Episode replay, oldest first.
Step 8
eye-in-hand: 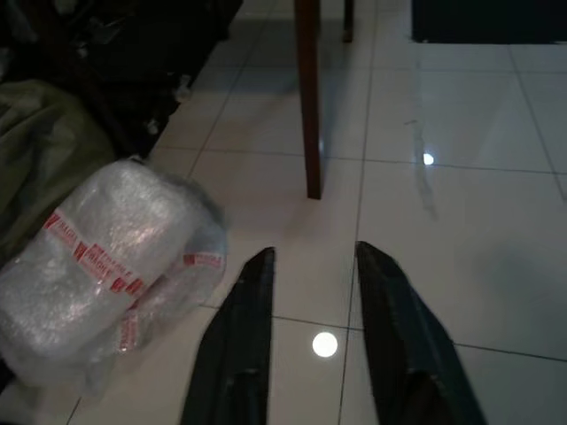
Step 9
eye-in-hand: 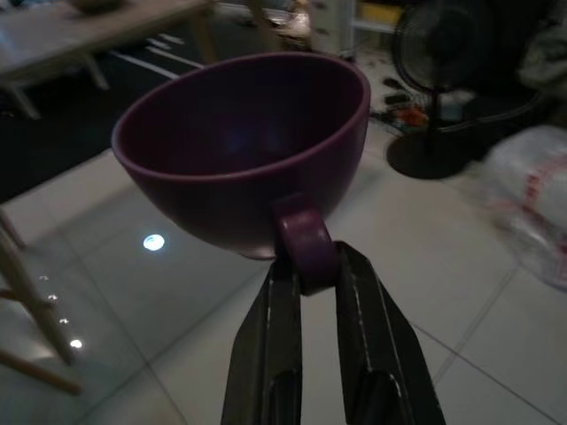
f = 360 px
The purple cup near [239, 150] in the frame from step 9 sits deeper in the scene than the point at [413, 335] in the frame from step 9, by 10.6 centimetres.
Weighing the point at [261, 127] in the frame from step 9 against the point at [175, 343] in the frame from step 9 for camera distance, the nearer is the point at [261, 127] in the frame from step 9.
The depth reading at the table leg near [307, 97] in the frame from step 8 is 77.5 centimetres.
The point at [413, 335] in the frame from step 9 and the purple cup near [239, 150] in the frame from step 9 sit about 13.0 centimetres from each other.
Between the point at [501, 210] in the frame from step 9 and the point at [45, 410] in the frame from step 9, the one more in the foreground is the point at [45, 410] in the frame from step 9.
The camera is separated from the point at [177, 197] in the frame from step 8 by 74.6 centimetres.
